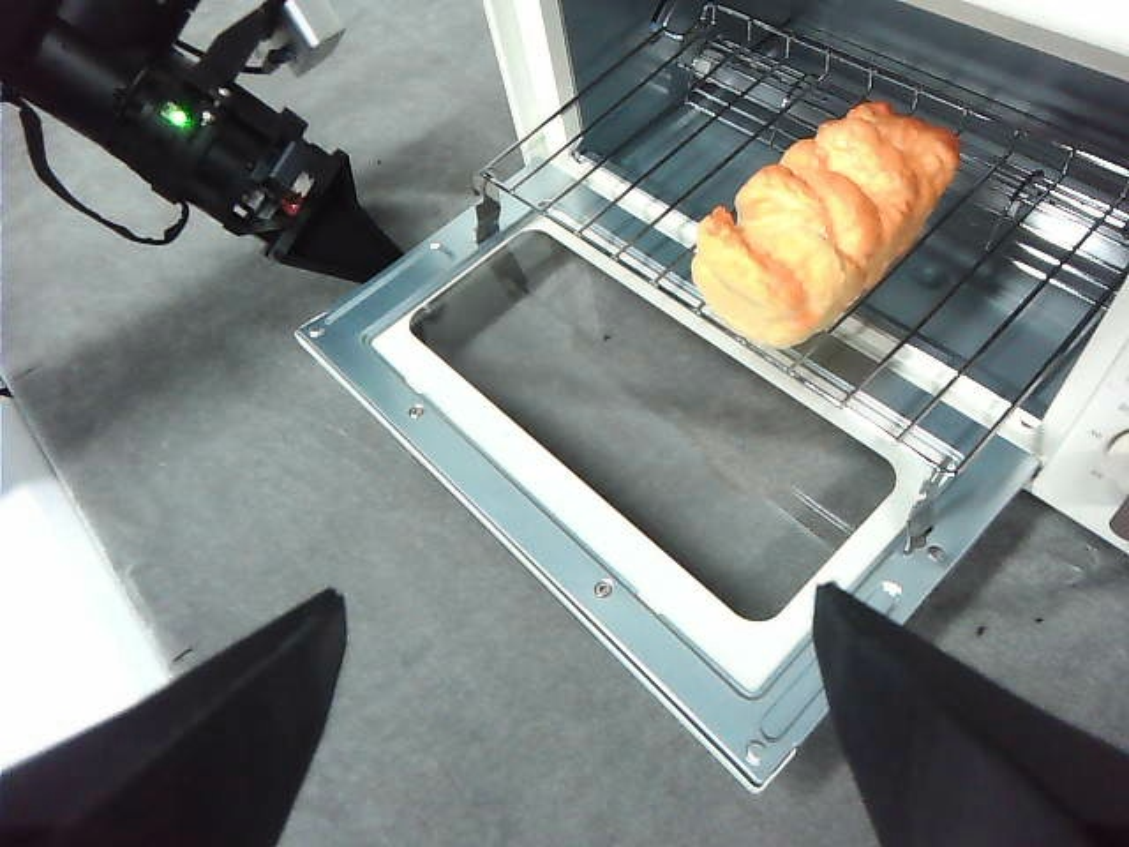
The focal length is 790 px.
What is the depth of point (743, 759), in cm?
26.0
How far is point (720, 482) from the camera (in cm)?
36.0
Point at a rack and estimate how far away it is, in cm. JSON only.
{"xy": [949, 357], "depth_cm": 33.6}
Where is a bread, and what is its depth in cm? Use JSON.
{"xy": [829, 216], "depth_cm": 27.7}
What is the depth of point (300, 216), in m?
0.38
